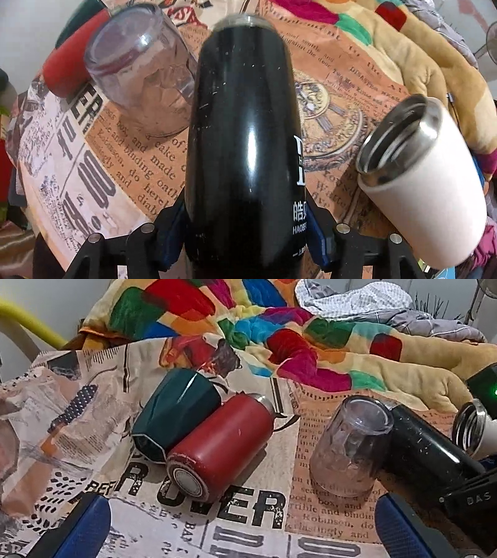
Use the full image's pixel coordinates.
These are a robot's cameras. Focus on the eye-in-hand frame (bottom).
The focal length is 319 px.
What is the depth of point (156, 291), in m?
0.705
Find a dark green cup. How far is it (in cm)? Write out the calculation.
Pixel: (175, 413)
Endpoints: (135, 447), (205, 377)
Span in pixels = √((205 - 135)² + (447 - 377)²) = 99 px
Physical span ≈ 10.2 cm
Depth = focal length · physical span / span in pixels = 319 · 10.2 / 99 = 32.9 cm
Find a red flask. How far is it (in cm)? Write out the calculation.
Pixel: (221, 444)
Endpoints: (201, 423), (247, 466)
Span in pixels = √((247 - 201)² + (466 - 423)²) = 63 px
Physical span ≈ 5.9 cm
Depth = focal length · physical span / span in pixels = 319 · 5.9 / 63 = 29.9 cm
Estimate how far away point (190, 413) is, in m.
0.305
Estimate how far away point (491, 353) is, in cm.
60.2
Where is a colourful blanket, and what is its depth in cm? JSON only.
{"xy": [242, 305], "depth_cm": 92.3}
